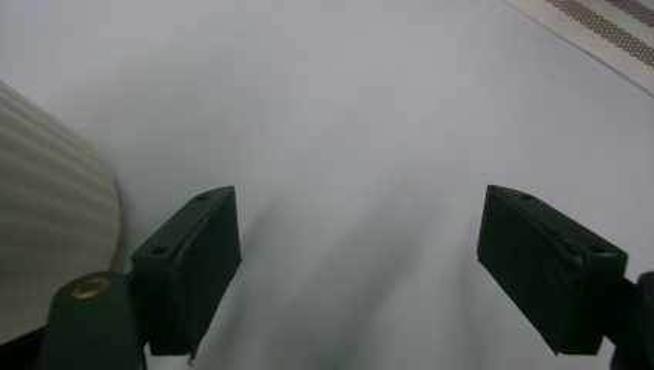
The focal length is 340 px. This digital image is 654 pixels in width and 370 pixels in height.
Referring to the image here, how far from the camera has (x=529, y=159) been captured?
0.138 metres

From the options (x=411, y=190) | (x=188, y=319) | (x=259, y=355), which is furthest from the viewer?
(x=411, y=190)

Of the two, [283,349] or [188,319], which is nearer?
[188,319]

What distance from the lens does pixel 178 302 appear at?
0.064 meters

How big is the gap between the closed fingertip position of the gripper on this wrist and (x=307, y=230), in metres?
0.021

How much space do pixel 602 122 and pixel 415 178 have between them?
92mm

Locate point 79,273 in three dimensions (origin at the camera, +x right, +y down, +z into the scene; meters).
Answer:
(-0.068, 0.025, 0.091)

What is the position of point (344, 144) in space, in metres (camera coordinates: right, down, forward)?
(0.008, -0.016, 0.132)

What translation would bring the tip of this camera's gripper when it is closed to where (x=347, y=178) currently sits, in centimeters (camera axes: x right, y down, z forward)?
(-0.2, -0.9, 1.5)

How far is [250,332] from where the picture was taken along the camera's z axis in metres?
0.110

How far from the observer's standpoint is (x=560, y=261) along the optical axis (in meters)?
0.064

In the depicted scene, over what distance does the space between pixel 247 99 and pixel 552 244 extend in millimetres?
112

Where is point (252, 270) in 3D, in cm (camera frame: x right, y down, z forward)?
(-2.5, 3.0, 11.5)

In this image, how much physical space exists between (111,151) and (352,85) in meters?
0.096

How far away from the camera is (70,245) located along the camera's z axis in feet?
0.278

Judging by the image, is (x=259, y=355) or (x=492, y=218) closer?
(x=492, y=218)

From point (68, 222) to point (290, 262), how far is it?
0.213 ft

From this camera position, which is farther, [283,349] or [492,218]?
[283,349]

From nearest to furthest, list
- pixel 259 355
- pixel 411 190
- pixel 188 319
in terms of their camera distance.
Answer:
pixel 188 319
pixel 259 355
pixel 411 190

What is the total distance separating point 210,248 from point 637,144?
0.588 ft

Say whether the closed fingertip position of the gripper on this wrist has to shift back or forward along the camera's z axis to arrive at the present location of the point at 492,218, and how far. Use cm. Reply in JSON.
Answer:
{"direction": "back", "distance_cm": 3.3}

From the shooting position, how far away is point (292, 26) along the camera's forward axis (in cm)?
14.6

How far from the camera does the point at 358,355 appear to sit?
0.111 m

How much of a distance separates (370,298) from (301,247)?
3.0 cm

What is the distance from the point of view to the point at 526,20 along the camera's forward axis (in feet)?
0.522

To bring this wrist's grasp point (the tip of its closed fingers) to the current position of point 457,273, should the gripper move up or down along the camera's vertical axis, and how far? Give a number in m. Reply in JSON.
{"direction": "down", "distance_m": 0.026}

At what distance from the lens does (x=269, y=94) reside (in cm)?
13.5
